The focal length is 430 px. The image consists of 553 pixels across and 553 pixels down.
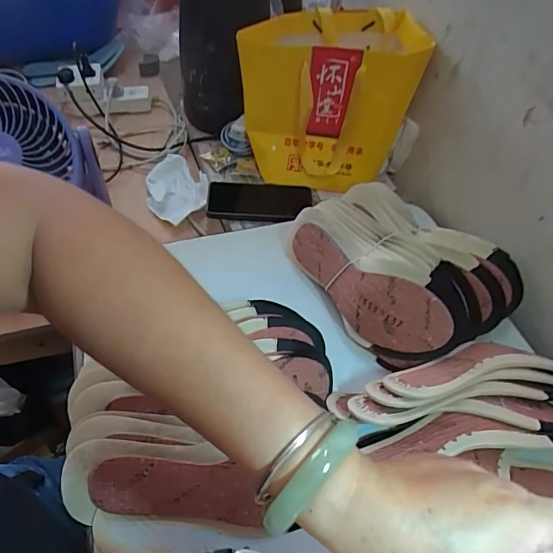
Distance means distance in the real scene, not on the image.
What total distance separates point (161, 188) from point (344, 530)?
0.674 metres

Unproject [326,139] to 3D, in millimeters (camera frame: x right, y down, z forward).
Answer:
(71, -201, 718)

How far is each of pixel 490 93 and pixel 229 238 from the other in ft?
1.209

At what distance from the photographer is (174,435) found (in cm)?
38.5

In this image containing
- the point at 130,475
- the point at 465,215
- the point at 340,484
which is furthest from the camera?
the point at 465,215

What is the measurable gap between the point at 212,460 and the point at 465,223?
46.3 cm

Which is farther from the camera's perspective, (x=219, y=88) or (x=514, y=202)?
(x=219, y=88)

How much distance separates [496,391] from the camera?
0.435 metres

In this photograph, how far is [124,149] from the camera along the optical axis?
32.53 inches

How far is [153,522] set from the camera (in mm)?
357

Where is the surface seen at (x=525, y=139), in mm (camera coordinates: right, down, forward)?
(273, -146, 550)

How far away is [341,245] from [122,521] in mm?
381

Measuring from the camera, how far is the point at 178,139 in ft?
2.744

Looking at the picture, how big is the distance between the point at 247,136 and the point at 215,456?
53.1 cm

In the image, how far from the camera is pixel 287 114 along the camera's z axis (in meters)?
0.760

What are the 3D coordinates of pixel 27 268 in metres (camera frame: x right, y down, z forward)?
(-0.134, -0.004, 0.226)

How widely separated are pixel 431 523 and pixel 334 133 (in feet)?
2.017

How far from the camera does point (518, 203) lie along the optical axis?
56.1 cm

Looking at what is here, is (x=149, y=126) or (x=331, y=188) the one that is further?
(x=149, y=126)

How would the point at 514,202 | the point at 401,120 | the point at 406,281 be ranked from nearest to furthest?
the point at 406,281 < the point at 514,202 < the point at 401,120

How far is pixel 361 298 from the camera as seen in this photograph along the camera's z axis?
48.9 cm

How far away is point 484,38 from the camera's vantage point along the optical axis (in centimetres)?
60.8
